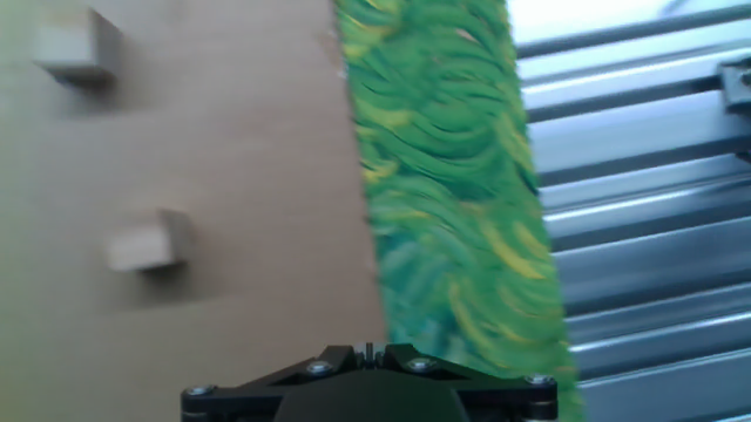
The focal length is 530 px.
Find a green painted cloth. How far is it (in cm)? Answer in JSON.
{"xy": [471, 288], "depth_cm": 31.5}
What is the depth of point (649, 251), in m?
0.32
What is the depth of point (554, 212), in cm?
32.0
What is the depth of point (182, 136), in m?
0.31
